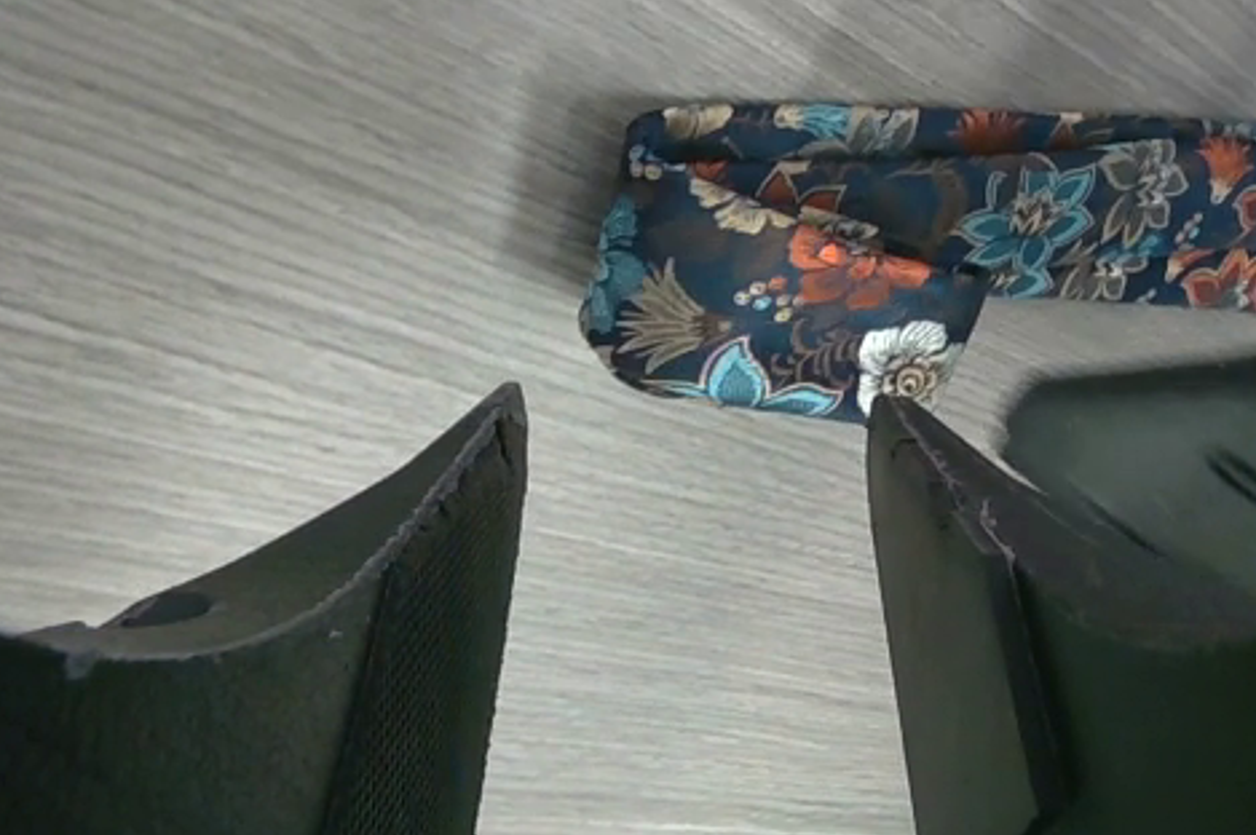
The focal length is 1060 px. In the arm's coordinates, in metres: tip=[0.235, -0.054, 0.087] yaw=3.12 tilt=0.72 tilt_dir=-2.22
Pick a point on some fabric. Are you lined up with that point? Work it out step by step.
Fabric: at (802, 258)
Going straight down, the gripper lands at: (583, 309)
Gap right in the image ≈ 0.037 m
Gap up in the image ≈ 0.009 m
Image right, in the arm's axes = (cos(yaw), sin(yaw)) = (cos(3.12), sin(3.12)) = (-1.000, 0.022)
Image up, in the arm's axes = (-sin(yaw), cos(yaw)) = (-0.022, -1.000)
Move = gap right · image right + gap up · image up = 0.037 · (-1.000, 0.022) + 0.009 · (-0.022, -1.000) = (-0.037, -0.008) m
Target = tip + move = (0.235, -0.054) + (-0.037, -0.008) = (0.198, -0.062) m
Distance to move = √((-0.037)² + (-0.008)²) = 0.038 m
Lined up (within 0.02 m)? 0.038 ≥ 0.02, so no
